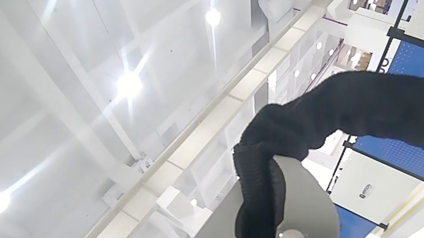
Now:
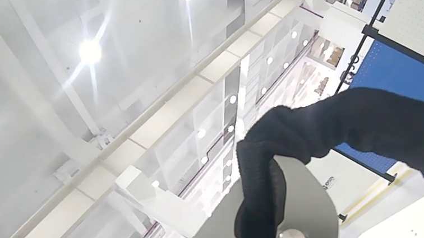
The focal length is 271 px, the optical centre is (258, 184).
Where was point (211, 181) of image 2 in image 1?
hidden
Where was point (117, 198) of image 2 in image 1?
[159, 218]
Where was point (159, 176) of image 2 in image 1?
[197, 195]
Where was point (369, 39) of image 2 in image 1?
[395, 41]
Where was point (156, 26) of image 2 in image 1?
[186, 54]
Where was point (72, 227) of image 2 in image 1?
out of view
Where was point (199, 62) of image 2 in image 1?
[228, 82]
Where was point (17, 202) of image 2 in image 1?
[69, 226]
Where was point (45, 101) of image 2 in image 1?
[91, 132]
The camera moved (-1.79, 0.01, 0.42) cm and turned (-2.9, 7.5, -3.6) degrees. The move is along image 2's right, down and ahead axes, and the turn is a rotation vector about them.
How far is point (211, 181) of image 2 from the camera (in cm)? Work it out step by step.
In image 1: hidden, so can't triangulate
Depth by eye ≈ 657.5 cm
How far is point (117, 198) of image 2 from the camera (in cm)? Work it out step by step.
In image 1: (159, 218)
Lens distortion: small
Without the rotation = (159, 218) rotated by (2.9, -7.5, 3.6) degrees = (115, 198)
Shift in x = 115 − 117 = -2 px, too small to triangulate
Depth by eye ≈ 461.8 cm
